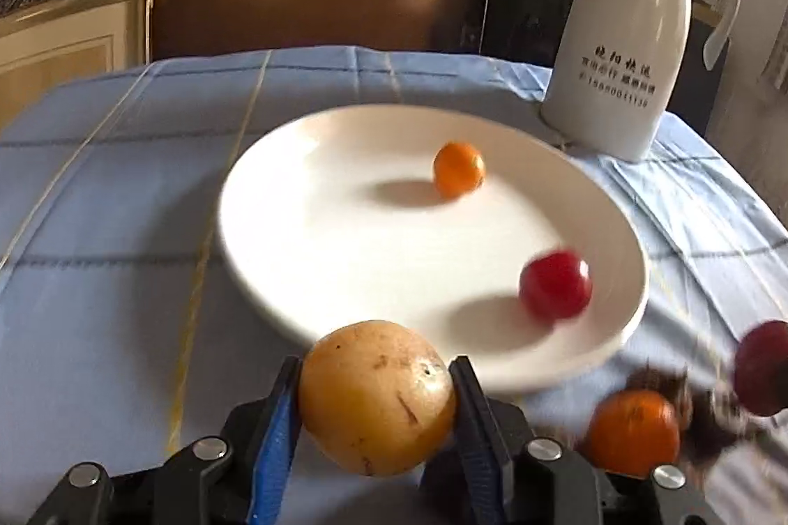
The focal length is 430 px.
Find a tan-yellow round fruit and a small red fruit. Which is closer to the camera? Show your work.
Tan-yellow round fruit: at (376, 396), depth: about 9.5 cm
Small red fruit: at (554, 284), depth: about 19.5 cm
Depths: 9.5 < 19.5
Closer: tan-yellow round fruit
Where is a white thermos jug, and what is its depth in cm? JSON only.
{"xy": [625, 34], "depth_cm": 31.9}
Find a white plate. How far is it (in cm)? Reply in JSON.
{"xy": [312, 222], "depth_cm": 25.6}
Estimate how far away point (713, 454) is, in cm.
15.9
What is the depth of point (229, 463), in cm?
7.5
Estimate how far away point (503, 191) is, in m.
0.306
